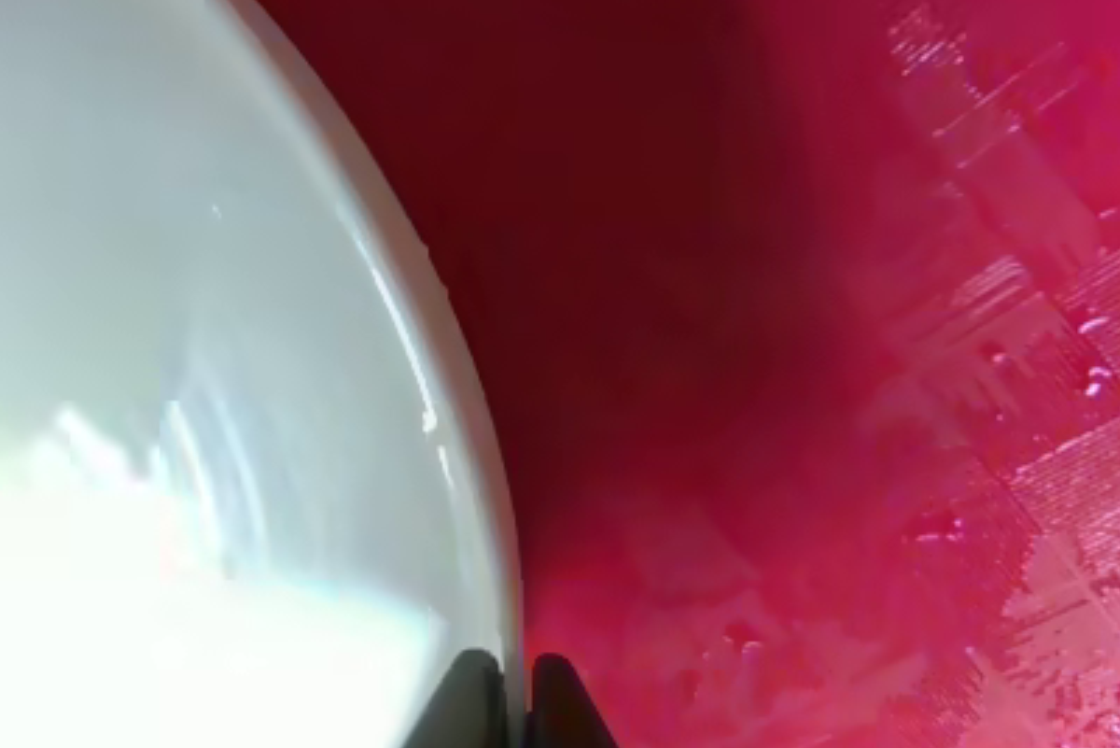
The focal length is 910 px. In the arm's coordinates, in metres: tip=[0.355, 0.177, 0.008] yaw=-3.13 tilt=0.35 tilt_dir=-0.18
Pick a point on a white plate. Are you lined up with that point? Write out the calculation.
White plate: at (65, 519)
Where the gripper would land: (549, 620)
Offset right in the image: about -0.075 m
Offset up in the image: about -0.003 m
Image right, in the arm's axes = (cos(yaw), sin(yaw)) = (cos(-3.13), sin(-3.13)) = (-1.000, -0.012)
Image up, in the arm's axes = (-sin(yaw), cos(yaw)) = (0.012, -1.000)
Move = offset right * image right + offset up * image up = -0.075 * (-1.000, -0.012) + (-0.003) * (0.012, -1.000) = (0.075, 0.004) m
Goal = tip + move = (0.355, 0.177) + (0.075, 0.004) = (0.430, 0.181) m
Distance to move = sqrt(0.075^2 + 0.004^2) = 0.075 m
Lined up (within 0.02 m)? 0.075 >= 0.02, so no
